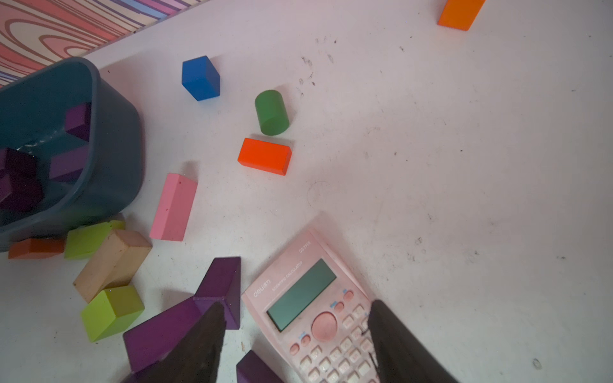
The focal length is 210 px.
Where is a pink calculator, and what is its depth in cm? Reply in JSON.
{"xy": [308, 298], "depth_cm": 17.5}
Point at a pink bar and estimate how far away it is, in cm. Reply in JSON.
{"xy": [174, 207], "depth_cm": 21.0}
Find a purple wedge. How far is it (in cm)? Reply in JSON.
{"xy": [166, 328], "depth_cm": 18.5}
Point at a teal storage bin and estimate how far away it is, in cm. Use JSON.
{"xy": [113, 158], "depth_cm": 21.3}
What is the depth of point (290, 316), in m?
0.174
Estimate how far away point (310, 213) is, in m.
0.207
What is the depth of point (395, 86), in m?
0.220
